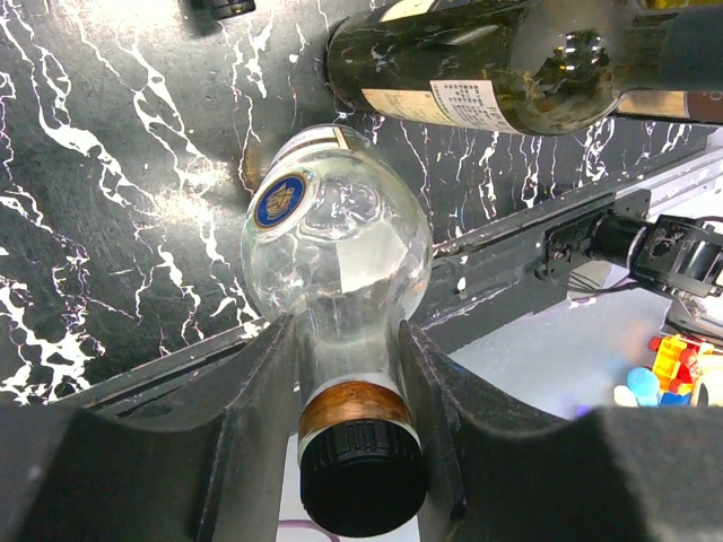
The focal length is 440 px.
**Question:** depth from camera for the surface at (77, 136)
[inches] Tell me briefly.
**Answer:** From where the picture was taken, the surface at (77, 136) is about 11.0 inches away.

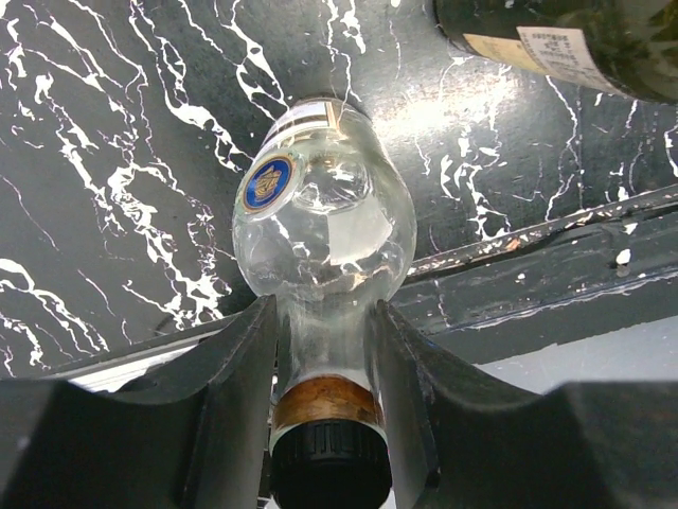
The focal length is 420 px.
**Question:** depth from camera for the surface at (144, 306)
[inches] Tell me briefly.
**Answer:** From where the picture was taken, the surface at (144, 306) is about 15.2 inches away.

